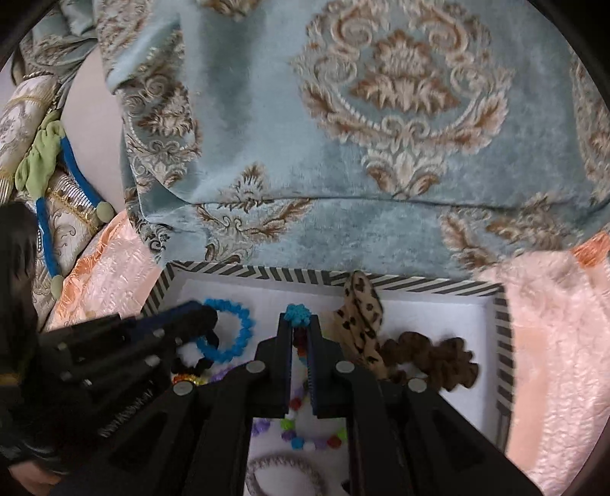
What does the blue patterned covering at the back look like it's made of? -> It looks like a soft, velvety woven fabric.
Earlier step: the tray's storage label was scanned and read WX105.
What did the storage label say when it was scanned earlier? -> WX105
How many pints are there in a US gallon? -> There are 8 pints in a US gallon.
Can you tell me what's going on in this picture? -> A black gripper reaches into a white tray holding beaded bracelets and hair accessories, with ornate patterned fabric behind it.
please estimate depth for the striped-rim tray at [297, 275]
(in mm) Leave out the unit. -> 192
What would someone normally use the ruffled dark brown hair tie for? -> It is normally used to hold hair back, such as in a ponytail.
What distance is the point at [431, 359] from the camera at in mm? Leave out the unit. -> 126
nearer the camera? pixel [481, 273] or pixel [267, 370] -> pixel [267, 370]
